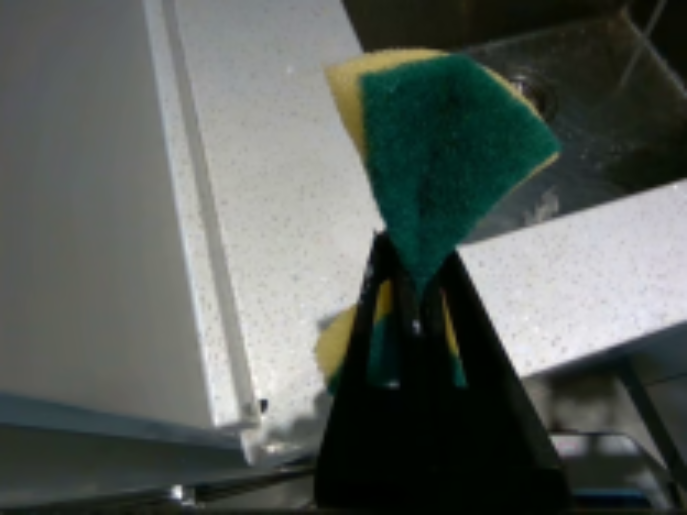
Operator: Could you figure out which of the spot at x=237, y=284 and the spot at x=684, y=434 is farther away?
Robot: spot at x=684, y=434
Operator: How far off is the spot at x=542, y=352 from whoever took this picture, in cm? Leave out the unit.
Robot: 29.5
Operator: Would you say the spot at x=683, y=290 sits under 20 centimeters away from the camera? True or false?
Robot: false
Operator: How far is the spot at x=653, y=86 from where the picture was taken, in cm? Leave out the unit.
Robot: 66.8
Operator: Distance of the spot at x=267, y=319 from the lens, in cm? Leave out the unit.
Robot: 32.4
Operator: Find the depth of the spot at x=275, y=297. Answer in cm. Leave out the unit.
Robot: 33.0
